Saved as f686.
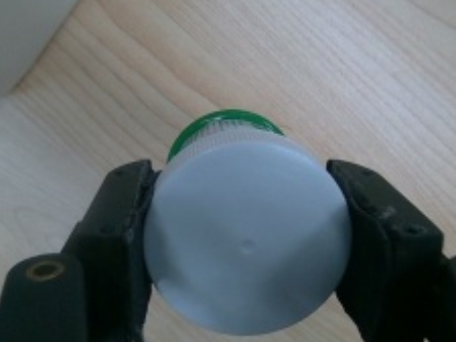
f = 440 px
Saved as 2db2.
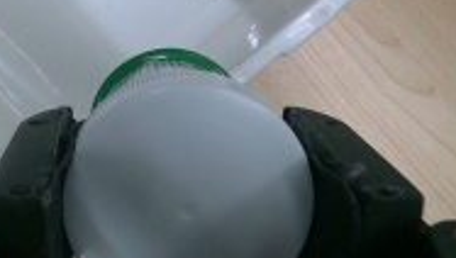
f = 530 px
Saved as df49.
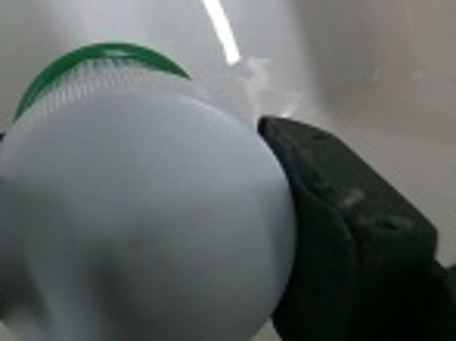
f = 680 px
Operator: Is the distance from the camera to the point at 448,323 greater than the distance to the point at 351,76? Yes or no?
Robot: no
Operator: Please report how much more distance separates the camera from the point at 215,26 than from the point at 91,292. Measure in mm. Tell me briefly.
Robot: Approximately 113 mm.
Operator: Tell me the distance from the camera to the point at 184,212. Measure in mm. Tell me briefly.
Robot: That's 84 mm.
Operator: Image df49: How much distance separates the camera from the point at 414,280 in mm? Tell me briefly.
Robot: Close to 79 mm.
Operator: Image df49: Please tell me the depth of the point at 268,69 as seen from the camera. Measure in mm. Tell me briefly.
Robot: The camera is 203 mm from the point at 268,69.
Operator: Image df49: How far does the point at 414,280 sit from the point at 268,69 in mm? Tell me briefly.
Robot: Around 131 mm.
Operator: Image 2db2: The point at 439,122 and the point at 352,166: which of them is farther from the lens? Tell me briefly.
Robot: The point at 439,122, by depth.
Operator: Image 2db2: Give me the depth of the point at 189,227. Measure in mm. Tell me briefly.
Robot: Roughly 85 mm from the viewpoint.
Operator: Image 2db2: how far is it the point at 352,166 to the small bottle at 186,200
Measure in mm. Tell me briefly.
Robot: Around 26 mm, point to point.
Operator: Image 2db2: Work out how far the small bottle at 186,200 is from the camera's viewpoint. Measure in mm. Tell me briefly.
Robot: It's 84 mm away.
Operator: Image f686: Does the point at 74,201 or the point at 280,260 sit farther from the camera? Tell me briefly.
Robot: It would be the point at 74,201.
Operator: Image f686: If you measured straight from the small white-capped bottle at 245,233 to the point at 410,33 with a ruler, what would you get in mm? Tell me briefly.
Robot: Around 171 mm, point to point.
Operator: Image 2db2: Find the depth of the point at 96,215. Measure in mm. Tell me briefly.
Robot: It's roughly 83 mm from the lens.
